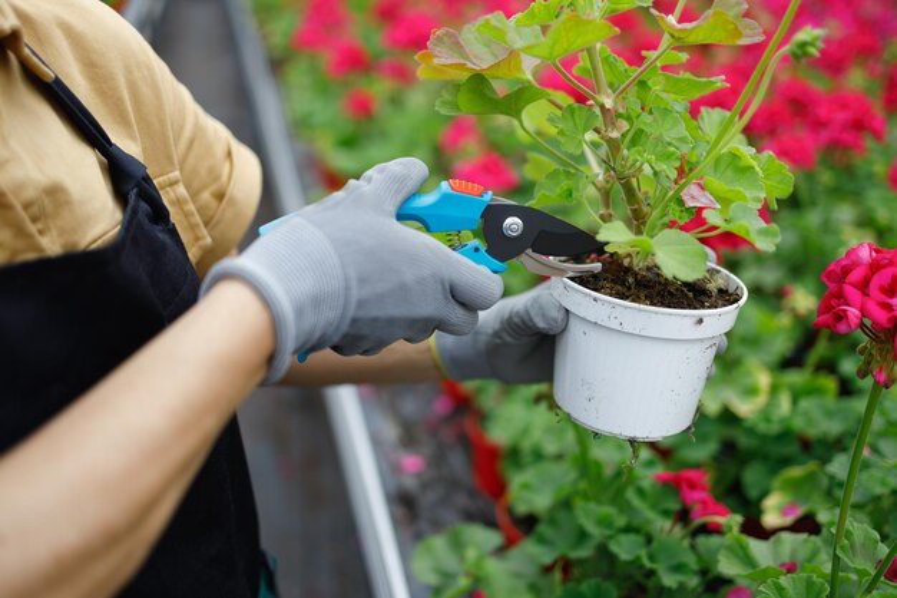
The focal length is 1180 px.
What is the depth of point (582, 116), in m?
0.748
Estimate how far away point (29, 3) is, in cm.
73.0
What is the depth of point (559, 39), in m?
0.700
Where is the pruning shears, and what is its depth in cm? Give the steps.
Location: (502, 230)
Edges: (406, 200), (599, 263)
Size in the image = √((599 - 406)² + (263 - 200)²) = 203 px
Physical size ≈ 13.2 cm
Depth = focal length · physical size / size in the image = 1180 · 13.2 / 203 = 76.7 cm
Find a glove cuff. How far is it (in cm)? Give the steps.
Location: (294, 290)
Edges: (270, 234), (318, 347)
Size in the image = √((318 - 270)² + (347 - 234)²) = 123 px
Physical size ≈ 6.9 cm
Depth = focal length · physical size / size in the image = 1180 · 6.9 / 123 = 66.2 cm
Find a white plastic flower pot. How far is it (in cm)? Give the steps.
Location: (635, 360)
Edges: (555, 377), (734, 324)
Size in the image = √((734 - 555)² + (377 - 324)²) = 187 px
Physical size ≈ 12.2 cm
Depth = focal length · physical size / size in the image = 1180 · 12.2 / 187 = 77.0 cm
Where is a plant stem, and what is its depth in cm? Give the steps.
Location: (615, 142)
Edges: (589, 48), (641, 233)
Size in the image = √((641 - 589)² + (233 - 48)²) = 192 px
Physical size ≈ 12.9 cm
Depth = focal length · physical size / size in the image = 1180 · 12.9 / 192 = 79.3 cm
